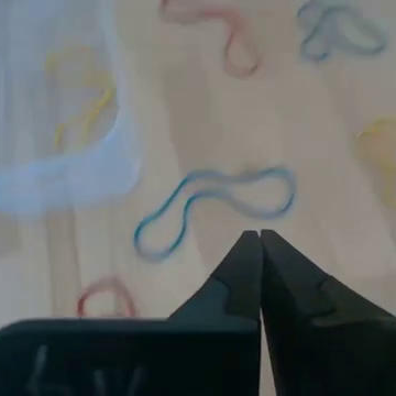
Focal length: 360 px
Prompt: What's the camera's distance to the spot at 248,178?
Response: 28.8 cm or so.

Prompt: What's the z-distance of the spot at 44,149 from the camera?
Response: The depth is 32.1 cm.

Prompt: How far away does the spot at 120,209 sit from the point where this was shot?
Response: Depth: 29.2 cm.

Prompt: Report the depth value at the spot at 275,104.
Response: That's 31.1 cm.

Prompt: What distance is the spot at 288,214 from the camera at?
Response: Approximately 27.2 cm.

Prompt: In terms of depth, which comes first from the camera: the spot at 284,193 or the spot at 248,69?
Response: The nearer one is the spot at 284,193.

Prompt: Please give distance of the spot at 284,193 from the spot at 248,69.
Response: I'd say 12.7 cm.

